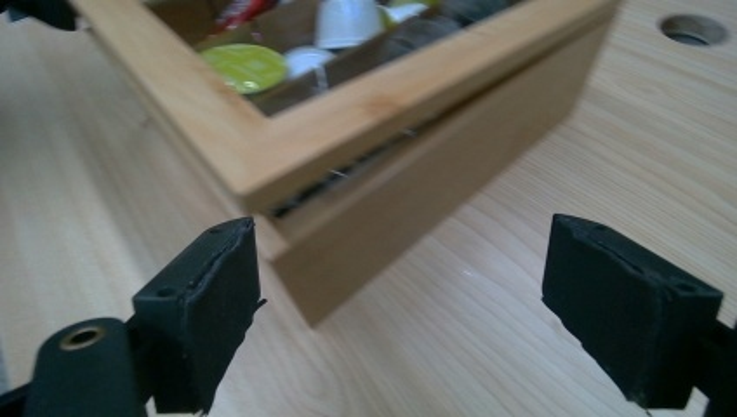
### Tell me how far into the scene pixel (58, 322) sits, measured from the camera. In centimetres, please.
It's 20.3 centimetres away.

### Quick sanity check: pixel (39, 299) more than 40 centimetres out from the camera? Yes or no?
No

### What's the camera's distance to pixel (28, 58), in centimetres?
Close to 36.4 centimetres.

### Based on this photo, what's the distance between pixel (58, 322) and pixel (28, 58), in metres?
~0.309 metres

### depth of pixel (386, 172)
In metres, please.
Roughly 0.152 metres from the viewpoint.

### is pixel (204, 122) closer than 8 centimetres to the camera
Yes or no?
No

